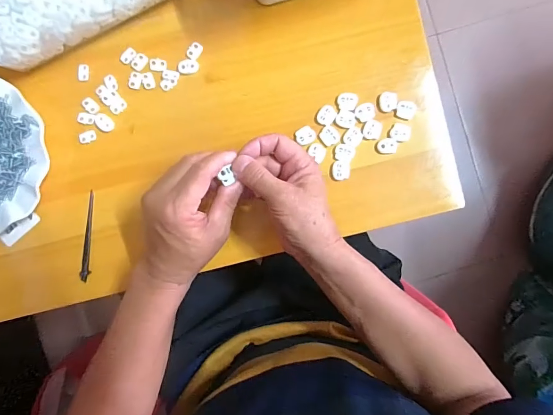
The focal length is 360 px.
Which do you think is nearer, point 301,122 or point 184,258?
point 184,258

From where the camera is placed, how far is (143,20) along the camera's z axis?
41.7 centimetres

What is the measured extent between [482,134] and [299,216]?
0.957 m

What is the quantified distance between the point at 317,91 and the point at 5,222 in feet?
1.245

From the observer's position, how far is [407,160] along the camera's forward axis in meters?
0.418

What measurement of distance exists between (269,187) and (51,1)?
0.304m

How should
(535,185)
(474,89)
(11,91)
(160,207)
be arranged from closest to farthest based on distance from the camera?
(160,207) → (11,91) → (535,185) → (474,89)

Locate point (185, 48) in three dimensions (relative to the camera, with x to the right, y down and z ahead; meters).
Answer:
(-0.105, -0.183, 0.412)

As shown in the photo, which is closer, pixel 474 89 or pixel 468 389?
pixel 468 389

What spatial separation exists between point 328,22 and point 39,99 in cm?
34.7

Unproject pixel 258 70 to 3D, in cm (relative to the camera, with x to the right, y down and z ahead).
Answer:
(-2.1, -16.0, 41.7)

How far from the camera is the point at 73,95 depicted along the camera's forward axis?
0.417 m

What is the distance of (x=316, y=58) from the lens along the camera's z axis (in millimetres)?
417

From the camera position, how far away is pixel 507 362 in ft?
2.605

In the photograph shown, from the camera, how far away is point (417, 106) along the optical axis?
411 mm

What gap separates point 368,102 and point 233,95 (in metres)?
0.157

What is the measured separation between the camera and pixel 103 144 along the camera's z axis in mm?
415

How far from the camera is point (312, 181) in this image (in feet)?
1.127

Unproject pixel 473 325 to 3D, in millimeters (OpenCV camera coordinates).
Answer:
(519, 310, 943)

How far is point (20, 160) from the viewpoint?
400 millimetres

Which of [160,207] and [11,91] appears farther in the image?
[11,91]

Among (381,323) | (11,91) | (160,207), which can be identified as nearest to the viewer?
(160,207)

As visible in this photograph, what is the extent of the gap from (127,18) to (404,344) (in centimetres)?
45.2
